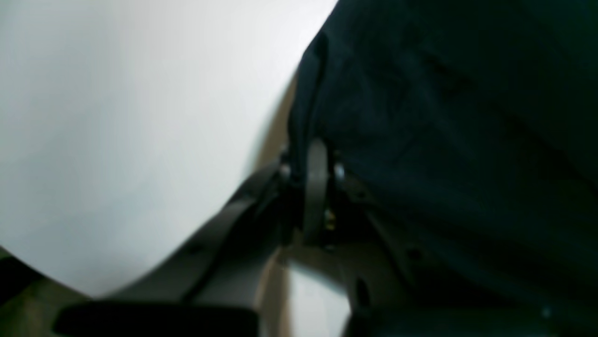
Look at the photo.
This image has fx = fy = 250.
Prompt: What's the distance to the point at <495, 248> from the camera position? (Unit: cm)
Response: 15.8

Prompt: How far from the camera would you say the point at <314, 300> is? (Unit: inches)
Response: 6.3

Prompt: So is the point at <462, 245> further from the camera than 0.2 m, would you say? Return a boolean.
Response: false

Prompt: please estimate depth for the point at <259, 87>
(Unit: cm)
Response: 15.7

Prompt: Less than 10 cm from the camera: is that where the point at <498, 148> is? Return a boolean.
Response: false

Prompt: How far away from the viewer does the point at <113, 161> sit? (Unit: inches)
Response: 5.7

